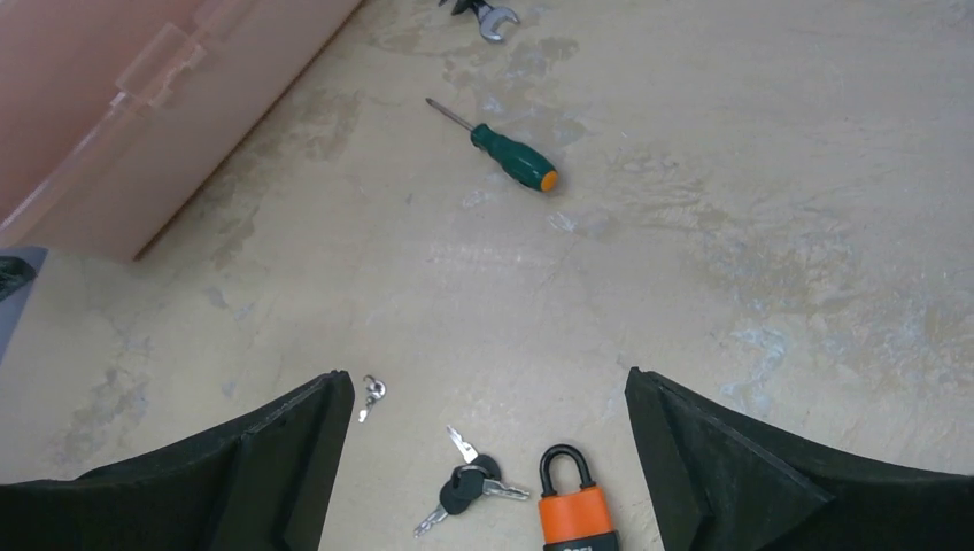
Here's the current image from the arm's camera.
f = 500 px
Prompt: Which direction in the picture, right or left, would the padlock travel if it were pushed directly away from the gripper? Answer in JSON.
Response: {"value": "right"}

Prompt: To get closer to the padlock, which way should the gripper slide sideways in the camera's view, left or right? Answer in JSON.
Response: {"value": "right"}

